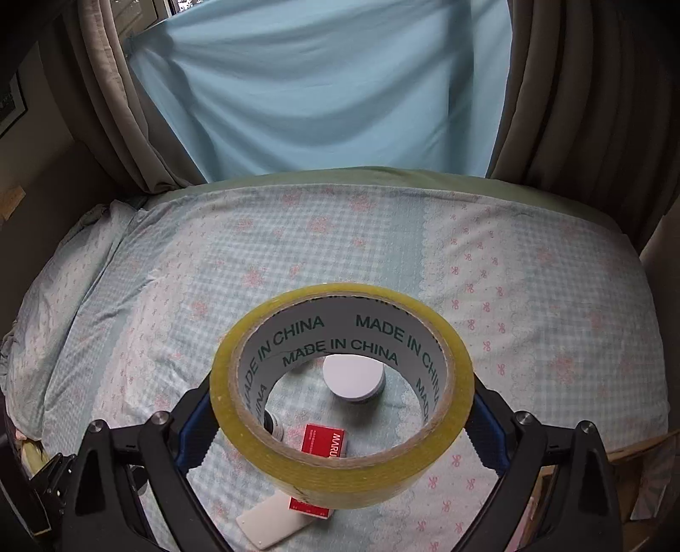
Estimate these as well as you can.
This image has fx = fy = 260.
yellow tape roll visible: Yep
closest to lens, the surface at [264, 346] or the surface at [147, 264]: The surface at [264, 346]
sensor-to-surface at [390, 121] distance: 25 inches
